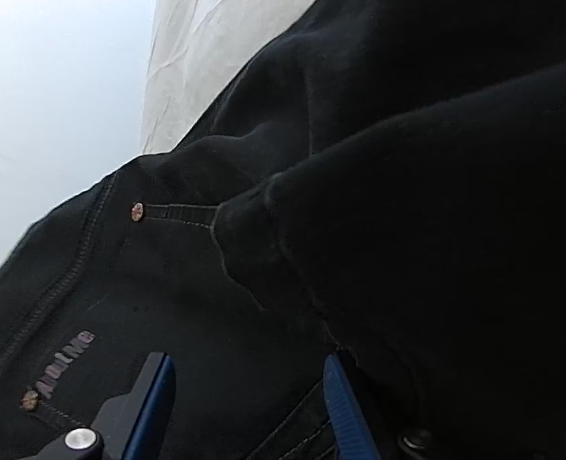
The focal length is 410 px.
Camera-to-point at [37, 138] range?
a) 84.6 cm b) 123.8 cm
a
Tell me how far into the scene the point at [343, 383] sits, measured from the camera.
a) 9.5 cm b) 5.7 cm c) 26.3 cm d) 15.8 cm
a
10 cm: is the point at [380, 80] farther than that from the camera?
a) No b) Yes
a
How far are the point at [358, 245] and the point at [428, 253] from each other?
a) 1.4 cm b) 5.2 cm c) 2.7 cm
a
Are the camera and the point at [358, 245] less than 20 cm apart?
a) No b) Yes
b
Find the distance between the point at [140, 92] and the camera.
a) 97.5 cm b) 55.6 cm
a
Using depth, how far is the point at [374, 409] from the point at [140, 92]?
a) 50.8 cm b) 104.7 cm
b
